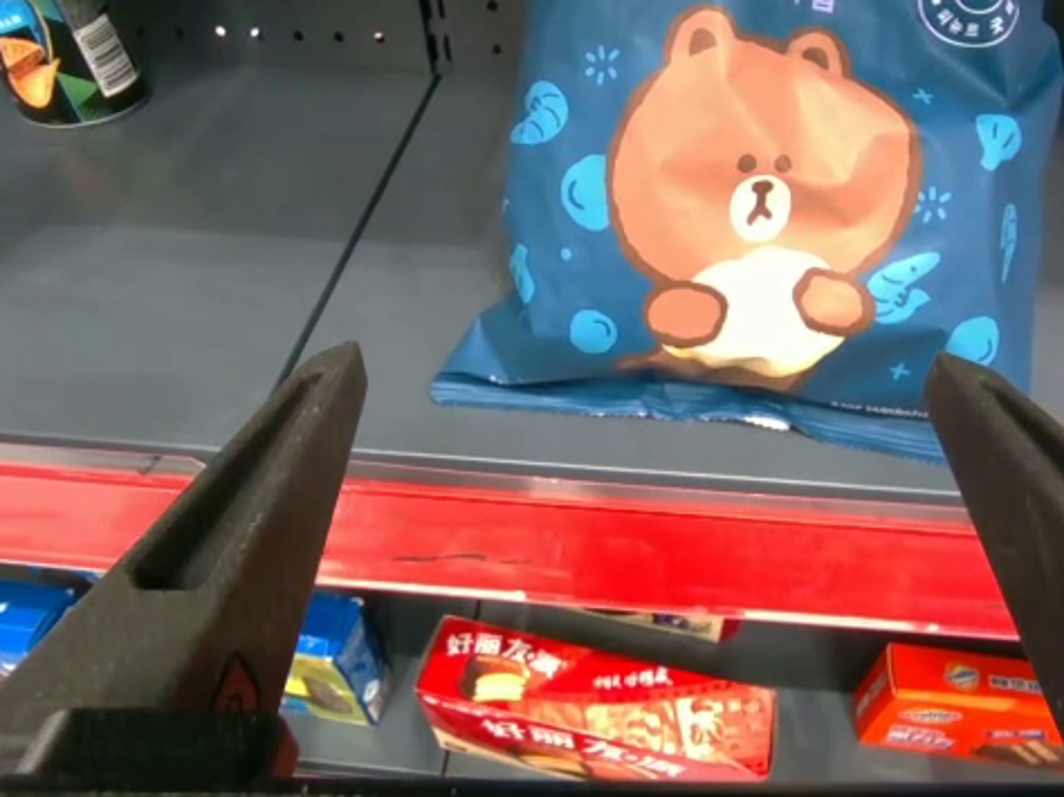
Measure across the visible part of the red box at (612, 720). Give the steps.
Real span ~ 21.9 cm
Edges: (419, 676), (769, 757)
Span in the image = sqrt((769 - 419)**2 + (757 - 676)**2) = 359 px
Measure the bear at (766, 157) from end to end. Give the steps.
Real span ~ 8.6 cm
Edges: (718, 380), (793, 36)
Span in the image = sqrt((793 - 718)**2 + (380 - 36)**2) = 352 px
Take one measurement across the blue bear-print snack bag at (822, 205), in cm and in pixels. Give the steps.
Real span ~ 14.2 cm
Edges: (511, 169), (1037, 230)
Span in the image = sqrt((1037 - 511)**2 + (230 - 169)**2) = 530 px
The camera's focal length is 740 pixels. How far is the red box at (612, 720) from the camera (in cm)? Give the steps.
Distance from the camera = focal length * real span / span in the image = 740 * 21.9 / 359 = 45.1 cm
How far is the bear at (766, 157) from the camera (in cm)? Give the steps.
Distance from the camera = focal length * real span / span in the image = 740 * 8.6 / 352 = 18.1 cm
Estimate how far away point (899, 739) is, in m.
0.503
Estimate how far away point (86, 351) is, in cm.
26.4
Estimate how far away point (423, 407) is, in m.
0.237
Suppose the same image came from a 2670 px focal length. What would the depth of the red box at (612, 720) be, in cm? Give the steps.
Distance from the camera = focal length * real span / span in the image = 2670 * 21.9 / 359 = 162.9 cm
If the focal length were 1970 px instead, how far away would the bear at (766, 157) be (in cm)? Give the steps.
Distance from the camera = focal length * real span / span in the image = 1970 * 8.6 / 352 = 48.1 cm
